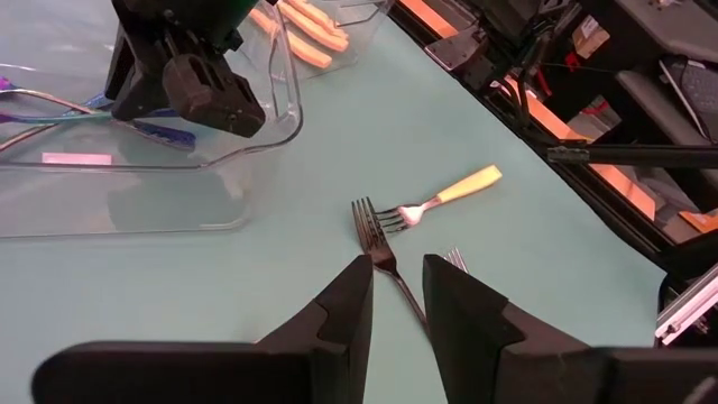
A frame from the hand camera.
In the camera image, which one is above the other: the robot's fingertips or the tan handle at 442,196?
The tan handle at 442,196.

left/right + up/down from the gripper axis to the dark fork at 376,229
Right by 2 millimetres and down by 75 millimetres.

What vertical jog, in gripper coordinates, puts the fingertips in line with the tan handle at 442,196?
Down by 66 millimetres.

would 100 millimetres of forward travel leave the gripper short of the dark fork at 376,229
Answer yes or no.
Yes.

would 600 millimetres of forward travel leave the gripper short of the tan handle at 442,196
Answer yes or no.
No.

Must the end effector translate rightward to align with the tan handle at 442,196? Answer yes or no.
Yes.

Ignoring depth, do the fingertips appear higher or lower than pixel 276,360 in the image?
Higher.

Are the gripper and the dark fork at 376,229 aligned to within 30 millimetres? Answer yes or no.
No.

